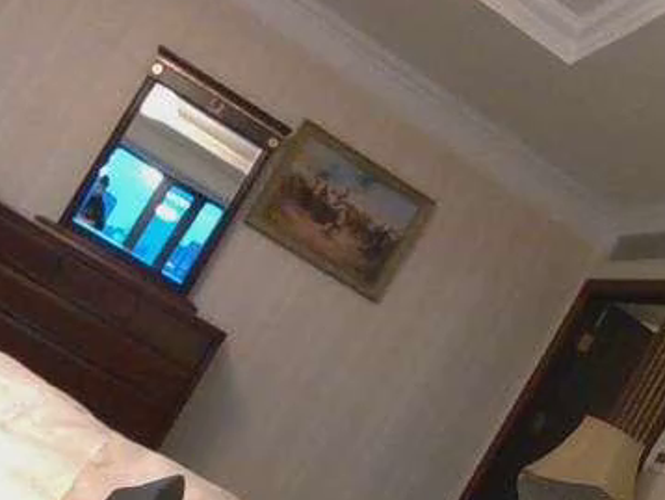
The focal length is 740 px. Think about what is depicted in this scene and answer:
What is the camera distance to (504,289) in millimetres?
3960

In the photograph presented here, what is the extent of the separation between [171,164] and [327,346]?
1.194 m

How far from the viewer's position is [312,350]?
373.7 cm

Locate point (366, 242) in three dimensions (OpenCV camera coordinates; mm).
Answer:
(175, -32, 3809)

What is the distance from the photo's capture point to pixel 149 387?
10.123ft

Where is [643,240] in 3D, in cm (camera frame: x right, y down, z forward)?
(156.2, -4.1, 373.6)

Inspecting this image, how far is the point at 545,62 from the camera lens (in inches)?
122.88

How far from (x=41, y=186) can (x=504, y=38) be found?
2.200 meters

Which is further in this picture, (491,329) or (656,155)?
(491,329)

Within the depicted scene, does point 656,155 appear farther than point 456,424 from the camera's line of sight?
No

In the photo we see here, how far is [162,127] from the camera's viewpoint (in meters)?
3.590

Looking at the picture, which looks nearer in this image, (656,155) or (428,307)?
(656,155)

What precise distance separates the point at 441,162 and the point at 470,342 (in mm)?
964

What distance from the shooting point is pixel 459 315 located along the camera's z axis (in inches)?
153.62

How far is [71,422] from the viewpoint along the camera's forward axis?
141.9cm

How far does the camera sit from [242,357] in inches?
144.30

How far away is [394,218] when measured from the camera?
384.4 cm

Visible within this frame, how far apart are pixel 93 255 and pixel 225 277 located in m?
0.773

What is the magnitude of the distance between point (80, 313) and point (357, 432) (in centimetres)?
155.0

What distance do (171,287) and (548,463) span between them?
1934mm

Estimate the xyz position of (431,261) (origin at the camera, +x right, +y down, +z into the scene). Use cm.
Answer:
(51.9, 6.4, 388.2)
